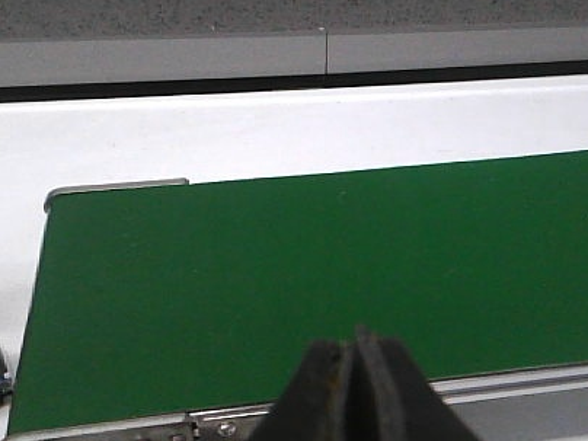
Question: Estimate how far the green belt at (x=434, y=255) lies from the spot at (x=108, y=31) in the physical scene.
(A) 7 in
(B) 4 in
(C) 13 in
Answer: (C)

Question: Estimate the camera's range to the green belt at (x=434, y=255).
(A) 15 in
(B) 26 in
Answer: (A)

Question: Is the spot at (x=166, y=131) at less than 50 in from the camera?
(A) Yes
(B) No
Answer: (A)

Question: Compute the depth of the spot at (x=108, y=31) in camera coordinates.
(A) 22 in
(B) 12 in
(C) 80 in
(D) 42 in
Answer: (A)

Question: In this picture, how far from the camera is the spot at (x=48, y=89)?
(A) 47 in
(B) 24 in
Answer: (B)

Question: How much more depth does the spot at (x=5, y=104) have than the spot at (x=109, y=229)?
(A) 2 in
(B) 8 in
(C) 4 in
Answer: (B)

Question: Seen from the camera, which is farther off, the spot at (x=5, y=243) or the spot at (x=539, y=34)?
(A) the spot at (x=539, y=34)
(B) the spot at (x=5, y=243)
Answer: (A)

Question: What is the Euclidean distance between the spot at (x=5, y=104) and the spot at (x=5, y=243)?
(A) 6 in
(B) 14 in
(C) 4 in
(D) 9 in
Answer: (A)

